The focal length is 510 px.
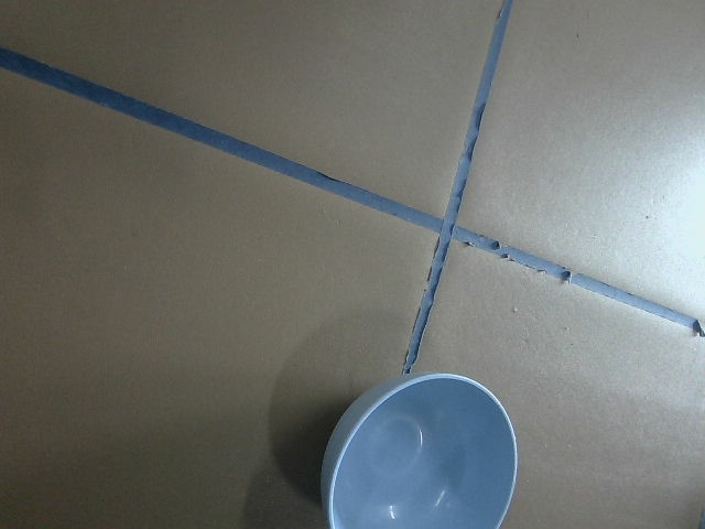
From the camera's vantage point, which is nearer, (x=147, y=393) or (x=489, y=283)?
(x=147, y=393)

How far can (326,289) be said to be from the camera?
334mm

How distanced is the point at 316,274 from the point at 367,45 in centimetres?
15.3

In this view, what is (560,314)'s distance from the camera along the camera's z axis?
42.0 cm

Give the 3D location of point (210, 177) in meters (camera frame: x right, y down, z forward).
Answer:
(-0.083, -0.052, 0.300)

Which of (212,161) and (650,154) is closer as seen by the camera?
(212,161)

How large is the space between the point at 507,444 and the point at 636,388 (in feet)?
0.67

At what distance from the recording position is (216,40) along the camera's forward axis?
29.6cm

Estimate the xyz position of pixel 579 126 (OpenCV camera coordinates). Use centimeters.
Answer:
(18.4, -11.5, 41.5)

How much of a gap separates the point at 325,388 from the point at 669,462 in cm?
37.3

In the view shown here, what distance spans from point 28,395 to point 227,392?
0.341 ft

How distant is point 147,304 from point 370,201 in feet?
0.50

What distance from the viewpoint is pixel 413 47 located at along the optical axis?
1.145 ft

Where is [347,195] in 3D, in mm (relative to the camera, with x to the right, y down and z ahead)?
(-4, -47, 336)

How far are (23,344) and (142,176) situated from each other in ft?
0.35

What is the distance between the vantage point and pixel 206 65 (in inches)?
11.61

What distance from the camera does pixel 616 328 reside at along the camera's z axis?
0.45 metres

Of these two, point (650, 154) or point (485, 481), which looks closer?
point (485, 481)

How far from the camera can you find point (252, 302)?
0.31 m

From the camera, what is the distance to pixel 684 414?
1.628 ft

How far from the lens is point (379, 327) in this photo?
35.1 cm

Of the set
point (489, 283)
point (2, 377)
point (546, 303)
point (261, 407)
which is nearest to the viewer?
point (2, 377)

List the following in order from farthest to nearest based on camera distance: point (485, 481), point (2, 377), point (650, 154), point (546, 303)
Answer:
point (650, 154) > point (546, 303) > point (485, 481) > point (2, 377)
